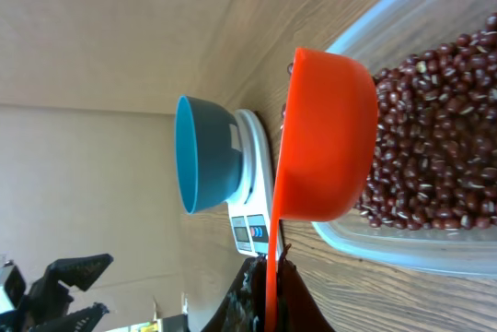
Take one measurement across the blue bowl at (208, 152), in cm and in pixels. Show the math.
Actual size ≈ 13.7 cm
Edge pixels: (204, 101), (212, 206)
Apparent size = √((212 − 204)² + (206 − 101)²) = 105 px
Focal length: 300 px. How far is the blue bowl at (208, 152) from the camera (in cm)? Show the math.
Depth = focal length × actual size ÷ apparent size = 300 × 13.7 ÷ 105 = 39.1 cm
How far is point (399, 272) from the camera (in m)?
0.222
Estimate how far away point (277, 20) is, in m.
0.376
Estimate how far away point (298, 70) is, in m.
0.097
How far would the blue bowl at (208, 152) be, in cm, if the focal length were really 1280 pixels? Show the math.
Depth = focal length × actual size ÷ apparent size = 1280 × 13.7 ÷ 105 = 167.0 cm
